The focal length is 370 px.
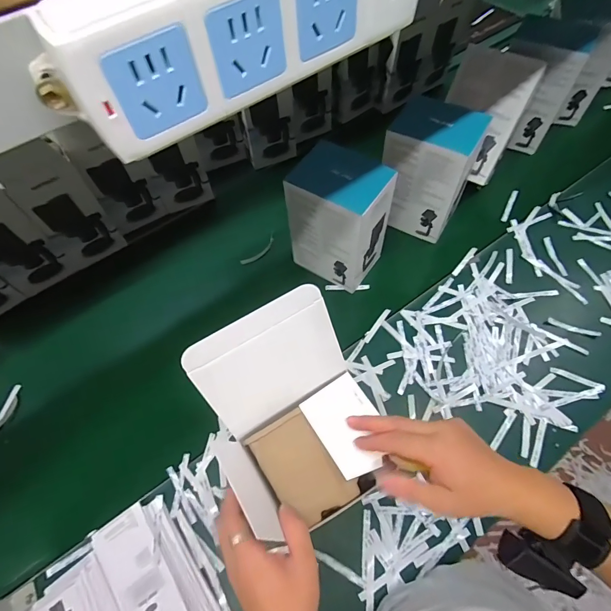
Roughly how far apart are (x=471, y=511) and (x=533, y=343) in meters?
0.447

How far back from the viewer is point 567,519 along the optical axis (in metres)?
0.318

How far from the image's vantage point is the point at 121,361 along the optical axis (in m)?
0.752

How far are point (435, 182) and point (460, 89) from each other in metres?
0.237

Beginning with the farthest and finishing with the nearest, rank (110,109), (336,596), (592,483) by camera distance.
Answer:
(592,483) → (336,596) → (110,109)

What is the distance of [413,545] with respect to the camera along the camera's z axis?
1.775ft

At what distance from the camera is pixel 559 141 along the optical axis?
1.047 metres

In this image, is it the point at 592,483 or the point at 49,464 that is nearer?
the point at 49,464

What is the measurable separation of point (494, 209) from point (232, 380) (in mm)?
956

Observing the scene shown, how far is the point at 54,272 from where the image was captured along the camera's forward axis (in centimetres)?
77.5

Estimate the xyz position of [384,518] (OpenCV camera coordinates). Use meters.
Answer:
(0.119, 0.320, 0.557)

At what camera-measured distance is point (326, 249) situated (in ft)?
2.241

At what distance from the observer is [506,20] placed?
113.7cm

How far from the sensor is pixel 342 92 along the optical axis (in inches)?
36.23

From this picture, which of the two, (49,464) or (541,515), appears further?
(49,464)

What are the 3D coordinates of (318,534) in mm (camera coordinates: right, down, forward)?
(19, 339, 548)

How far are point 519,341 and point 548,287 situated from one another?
142 millimetres

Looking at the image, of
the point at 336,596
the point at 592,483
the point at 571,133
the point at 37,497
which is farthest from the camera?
the point at 592,483

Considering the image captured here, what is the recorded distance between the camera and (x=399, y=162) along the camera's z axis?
0.685 m

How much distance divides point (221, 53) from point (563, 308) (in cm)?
76.4

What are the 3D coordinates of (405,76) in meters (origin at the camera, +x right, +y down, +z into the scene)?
(0.251, -0.578, 0.934)

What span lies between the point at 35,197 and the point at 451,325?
78.4 cm

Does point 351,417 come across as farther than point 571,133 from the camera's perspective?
No
